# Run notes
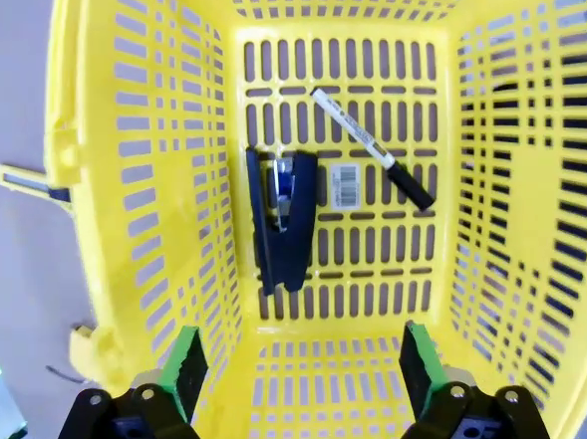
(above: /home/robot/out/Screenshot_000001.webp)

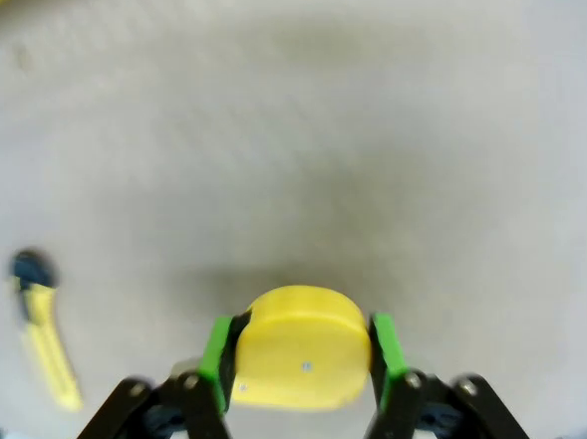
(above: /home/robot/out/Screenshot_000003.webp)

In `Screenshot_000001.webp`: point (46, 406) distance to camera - 14.9 in
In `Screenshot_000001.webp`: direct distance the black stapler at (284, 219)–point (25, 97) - 11.8 in
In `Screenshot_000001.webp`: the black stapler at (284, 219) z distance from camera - 11.7 in
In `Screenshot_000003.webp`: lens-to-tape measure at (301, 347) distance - 4.9 in
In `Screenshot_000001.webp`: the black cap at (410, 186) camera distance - 11.2 in
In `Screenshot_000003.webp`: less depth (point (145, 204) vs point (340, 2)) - Point (340, 2)
